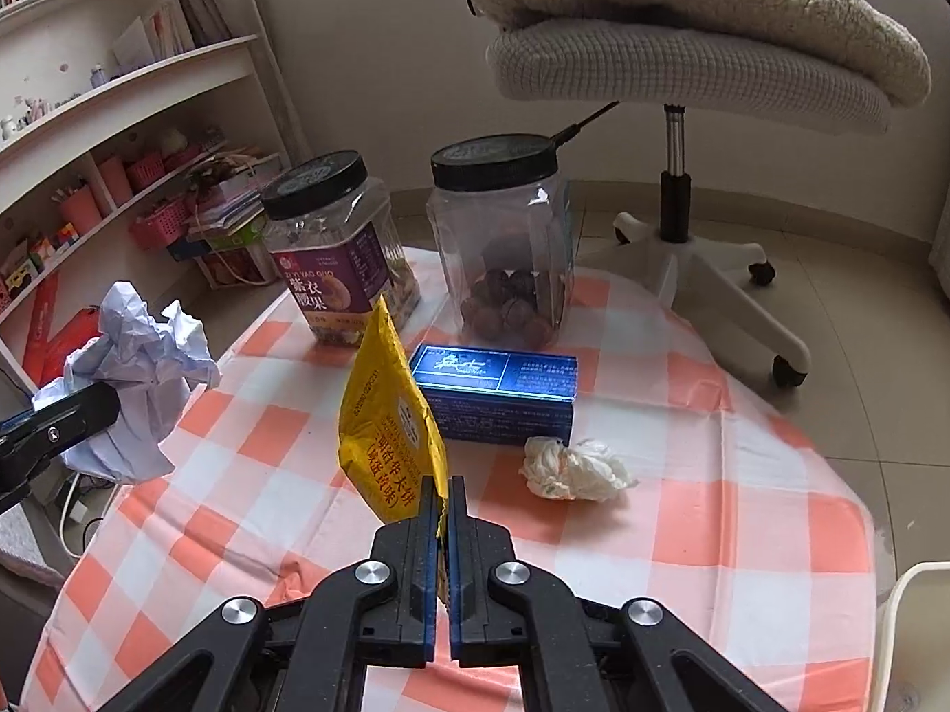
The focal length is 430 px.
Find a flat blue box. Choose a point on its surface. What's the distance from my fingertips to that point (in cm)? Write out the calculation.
Where the fingertips would meet: at (448, 502), depth ≈ 12.9 cm
Flat blue box: at (500, 384), depth ≈ 24.5 cm
Forward = object depth − fingertip depth = 24.5 − 12.9 = 11.6 cm
Right of the fingertips ≈ 3.1 cm
Down from the fingertips ≈ -3.7 cm
Distance = √(forward² + right² + down²) = √(11.6² + 3.1² + (-3.7)²) = 12.6 cm
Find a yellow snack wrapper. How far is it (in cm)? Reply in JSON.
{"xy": [386, 418], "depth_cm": 17.0}
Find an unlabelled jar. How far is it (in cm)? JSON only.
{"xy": [503, 240], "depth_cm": 27.9}
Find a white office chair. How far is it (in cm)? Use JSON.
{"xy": [685, 75], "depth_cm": 22.6}
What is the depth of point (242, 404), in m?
0.381
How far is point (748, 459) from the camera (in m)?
0.221
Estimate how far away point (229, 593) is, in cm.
24.2
